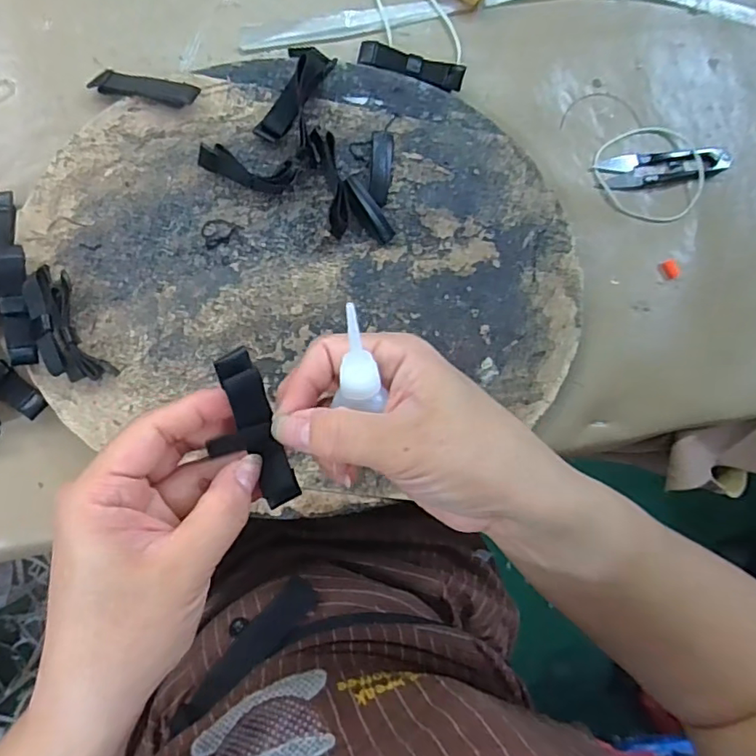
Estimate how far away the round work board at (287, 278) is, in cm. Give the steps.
Edges: (26, 253), (576, 253)
Real size ≈ 35.2 cm
Apparent size = 576 − 26 = 550 px
Focal length ≈ 560 px
Distance from the camera = focal length × real size / apparent size = 560 × 35.2 / 550 = 35.8 cm
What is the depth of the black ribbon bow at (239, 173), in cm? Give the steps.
Edges: (198, 158), (293, 180)
Real size ≈ 6.0 cm
Apparent size = √((293 − 198)² + (180 − 158)²) = 98 px
Distance from the camera = focal length × real size / apparent size = 560 × 6.0 / 98 = 34.3 cm
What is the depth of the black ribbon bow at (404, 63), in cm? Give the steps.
Edges: (358, 51), (463, 79)
Real size ≈ 7.3 cm
Apparent size = √((463 − 358)² + (79 − 51)²) = 109 px
Distance from the camera = focal length × real size / apparent size = 560 × 7.3 / 109 = 37.5 cm
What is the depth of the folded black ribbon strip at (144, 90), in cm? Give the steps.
Edges: (92, 79), (195, 98)
Real size ≈ 6.6 cm
Apparent size = √((195 − 92)² + (98 − 79)²) = 105 px
Distance from the camera = focal length × real size / apparent size = 560 × 6.6 / 105 = 35.2 cm
